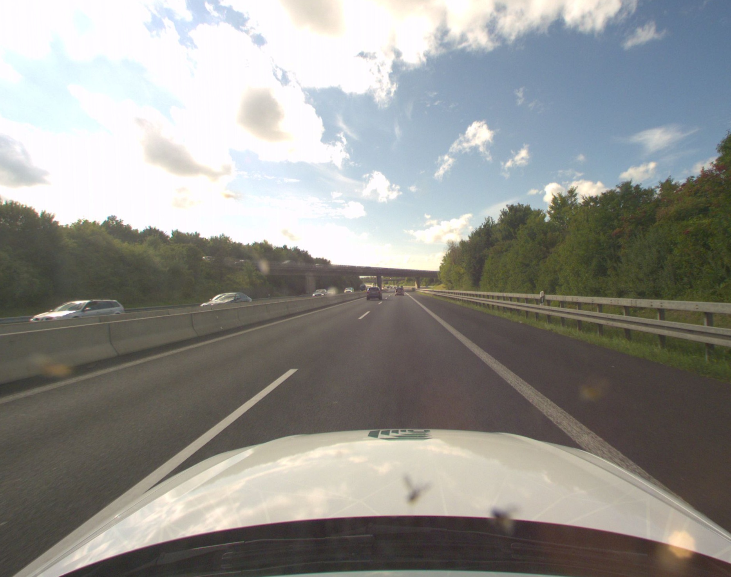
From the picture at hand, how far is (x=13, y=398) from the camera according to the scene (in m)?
6.01

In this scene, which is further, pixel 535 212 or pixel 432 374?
pixel 535 212

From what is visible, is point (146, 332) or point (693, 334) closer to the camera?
point (693, 334)

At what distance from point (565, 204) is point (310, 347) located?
23242 millimetres

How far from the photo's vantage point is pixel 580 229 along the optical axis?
19887mm

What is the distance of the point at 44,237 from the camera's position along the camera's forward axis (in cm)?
3221

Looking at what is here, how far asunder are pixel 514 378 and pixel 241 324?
12685mm

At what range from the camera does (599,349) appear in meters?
8.52

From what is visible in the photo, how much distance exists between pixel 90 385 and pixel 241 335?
21.6ft

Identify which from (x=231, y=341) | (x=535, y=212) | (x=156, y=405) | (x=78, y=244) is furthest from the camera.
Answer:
(x=78, y=244)

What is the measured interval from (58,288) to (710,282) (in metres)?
42.9

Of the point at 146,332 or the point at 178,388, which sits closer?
the point at 178,388

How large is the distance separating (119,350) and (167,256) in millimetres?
46265

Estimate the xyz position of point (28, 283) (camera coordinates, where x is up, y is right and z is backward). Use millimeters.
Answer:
(380, -24690, -30074)

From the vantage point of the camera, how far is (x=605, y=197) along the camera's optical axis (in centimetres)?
1728

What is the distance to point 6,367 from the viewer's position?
276 inches

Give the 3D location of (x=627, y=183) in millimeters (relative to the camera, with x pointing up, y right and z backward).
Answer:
(4519, 11482, -15698)

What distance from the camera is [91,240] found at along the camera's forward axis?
39.9 m

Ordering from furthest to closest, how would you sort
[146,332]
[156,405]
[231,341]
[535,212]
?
[535,212], [231,341], [146,332], [156,405]

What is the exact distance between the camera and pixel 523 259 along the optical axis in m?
25.3

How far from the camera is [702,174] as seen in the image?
35.3 feet

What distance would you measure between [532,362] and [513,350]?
1.42 m

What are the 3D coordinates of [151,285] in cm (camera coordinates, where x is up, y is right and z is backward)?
(30, -2472, -4655)
